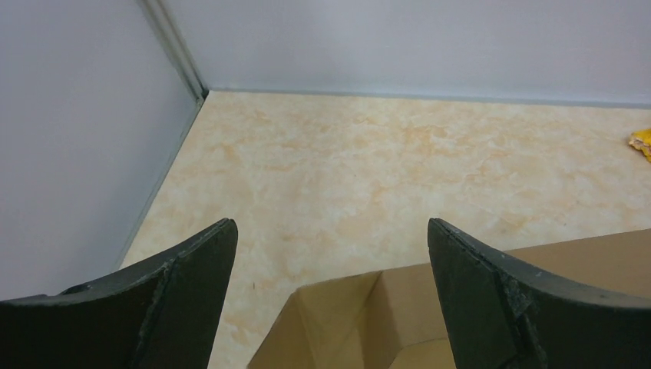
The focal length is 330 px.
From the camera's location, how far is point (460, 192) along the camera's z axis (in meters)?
0.507

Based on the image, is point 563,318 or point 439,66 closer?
point 563,318

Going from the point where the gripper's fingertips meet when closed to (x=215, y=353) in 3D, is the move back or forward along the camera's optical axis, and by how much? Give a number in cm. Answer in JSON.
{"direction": "forward", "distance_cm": 26.0}

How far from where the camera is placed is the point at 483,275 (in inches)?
3.72

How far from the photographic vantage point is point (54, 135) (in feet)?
1.404

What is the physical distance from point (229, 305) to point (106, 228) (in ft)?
0.815

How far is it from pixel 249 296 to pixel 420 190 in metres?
0.295

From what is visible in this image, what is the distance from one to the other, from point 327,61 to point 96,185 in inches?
17.14

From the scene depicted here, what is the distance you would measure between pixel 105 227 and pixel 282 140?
31.5cm

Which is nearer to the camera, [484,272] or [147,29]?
[484,272]

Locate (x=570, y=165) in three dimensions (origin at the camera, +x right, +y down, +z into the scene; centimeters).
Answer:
(37.7, -3.0, 51.7)

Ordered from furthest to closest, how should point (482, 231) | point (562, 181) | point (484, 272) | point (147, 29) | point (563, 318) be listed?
point (147, 29) → point (562, 181) → point (482, 231) → point (484, 272) → point (563, 318)

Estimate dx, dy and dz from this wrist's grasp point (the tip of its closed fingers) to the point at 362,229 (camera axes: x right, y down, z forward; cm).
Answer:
(4.6, 4.6, 33.7)

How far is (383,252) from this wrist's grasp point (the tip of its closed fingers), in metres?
0.333

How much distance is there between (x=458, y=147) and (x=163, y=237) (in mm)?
495

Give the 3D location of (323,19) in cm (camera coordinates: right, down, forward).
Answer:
(-1.2, -27.5, 55.1)

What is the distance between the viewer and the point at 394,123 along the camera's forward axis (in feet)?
1.963

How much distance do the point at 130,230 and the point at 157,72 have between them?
28.9cm

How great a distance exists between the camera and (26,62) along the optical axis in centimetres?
38.9

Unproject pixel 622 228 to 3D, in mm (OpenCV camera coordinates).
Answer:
(403, 61, 453)

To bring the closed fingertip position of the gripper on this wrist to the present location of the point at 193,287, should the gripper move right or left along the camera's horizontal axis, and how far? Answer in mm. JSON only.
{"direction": "left", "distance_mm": 43}

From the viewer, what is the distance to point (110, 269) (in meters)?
0.525

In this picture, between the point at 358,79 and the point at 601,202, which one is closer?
the point at 601,202

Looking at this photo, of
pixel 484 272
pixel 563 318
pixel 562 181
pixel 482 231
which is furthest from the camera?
pixel 562 181

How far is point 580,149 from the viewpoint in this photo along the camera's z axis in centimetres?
53.2

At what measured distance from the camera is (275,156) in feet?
1.897

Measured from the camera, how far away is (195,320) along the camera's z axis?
10.6cm
